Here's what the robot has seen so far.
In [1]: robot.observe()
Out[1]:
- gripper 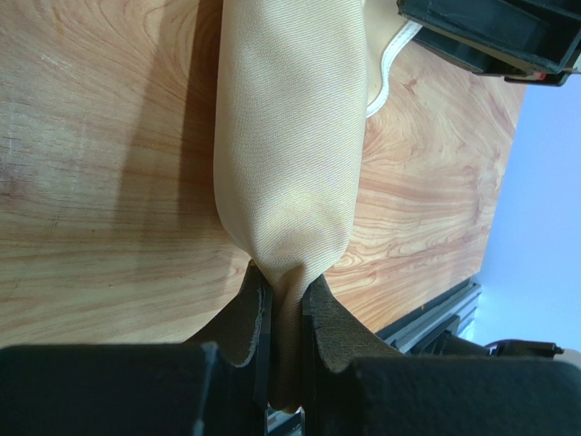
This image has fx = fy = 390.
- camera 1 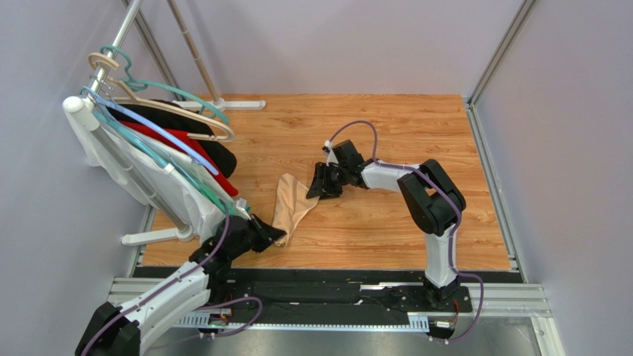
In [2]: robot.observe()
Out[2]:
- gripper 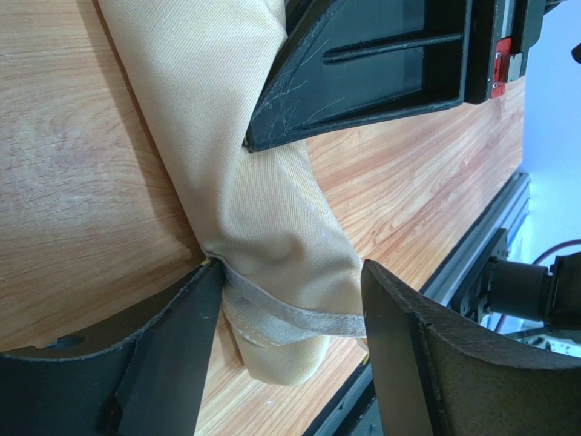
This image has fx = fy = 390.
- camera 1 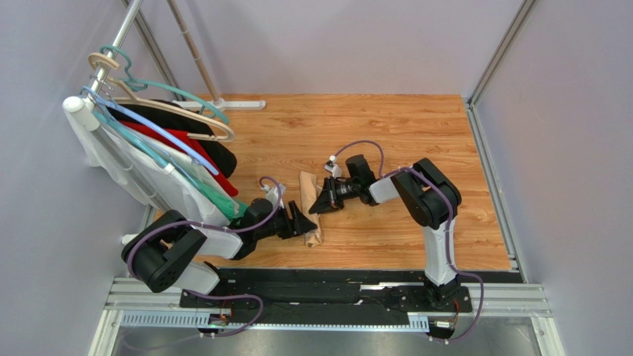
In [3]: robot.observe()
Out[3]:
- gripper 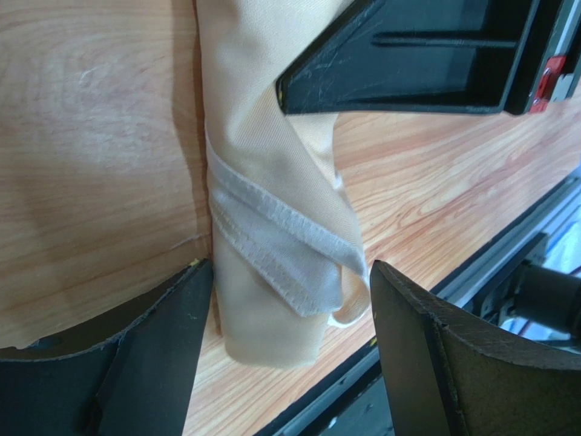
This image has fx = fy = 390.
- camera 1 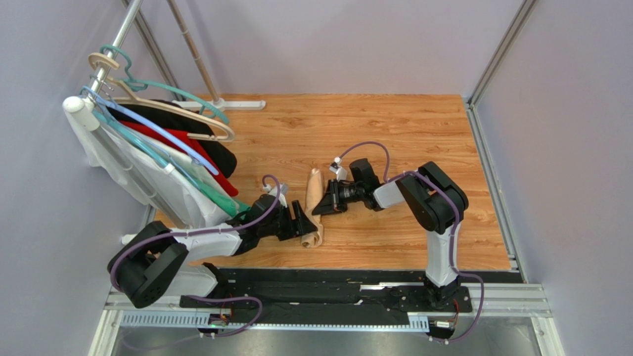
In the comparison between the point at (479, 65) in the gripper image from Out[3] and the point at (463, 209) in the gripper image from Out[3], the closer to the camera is the point at (479, 65) in the gripper image from Out[3].
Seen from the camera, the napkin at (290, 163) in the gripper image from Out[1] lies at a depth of 11.6 cm.
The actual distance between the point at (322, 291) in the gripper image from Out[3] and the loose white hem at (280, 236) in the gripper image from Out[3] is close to 2.8 cm.
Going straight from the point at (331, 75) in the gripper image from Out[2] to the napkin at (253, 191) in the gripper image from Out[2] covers 4.6 cm.
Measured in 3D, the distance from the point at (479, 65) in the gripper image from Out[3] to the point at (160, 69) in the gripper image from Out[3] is 11.4 cm.
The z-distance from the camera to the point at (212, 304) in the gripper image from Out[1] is 17.0 cm.
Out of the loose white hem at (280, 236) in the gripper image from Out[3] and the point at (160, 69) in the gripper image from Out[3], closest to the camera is the point at (160, 69) in the gripper image from Out[3].
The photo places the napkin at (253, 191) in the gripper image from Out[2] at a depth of 13.2 cm.
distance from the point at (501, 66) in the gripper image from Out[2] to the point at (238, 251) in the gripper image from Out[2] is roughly 11.3 cm
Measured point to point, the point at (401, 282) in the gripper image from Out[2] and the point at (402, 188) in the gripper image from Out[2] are 17.4 cm apart.
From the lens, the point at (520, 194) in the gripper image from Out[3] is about 41.2 cm away.
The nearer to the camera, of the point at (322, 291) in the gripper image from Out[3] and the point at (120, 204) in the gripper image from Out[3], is the point at (120, 204) in the gripper image from Out[3].
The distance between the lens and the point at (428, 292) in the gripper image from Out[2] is 35.4 cm.
